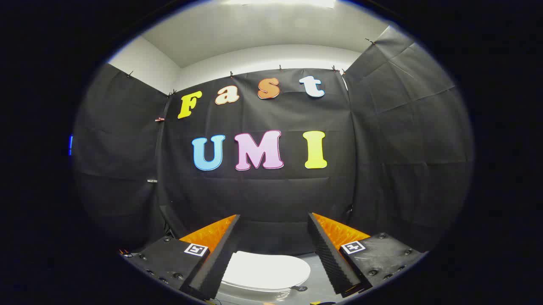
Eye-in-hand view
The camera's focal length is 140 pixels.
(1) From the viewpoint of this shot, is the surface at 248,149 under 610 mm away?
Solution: No.
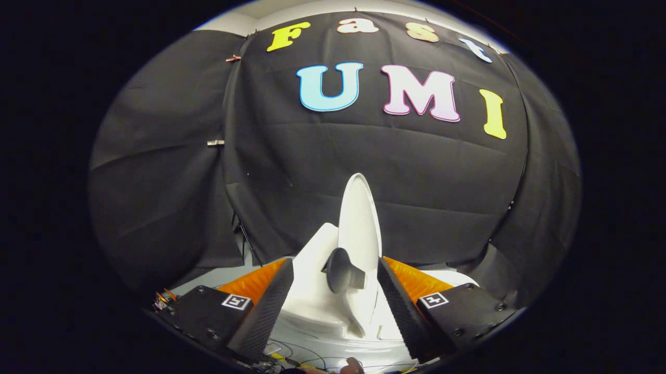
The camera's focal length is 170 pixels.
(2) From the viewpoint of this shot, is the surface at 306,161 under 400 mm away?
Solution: No.
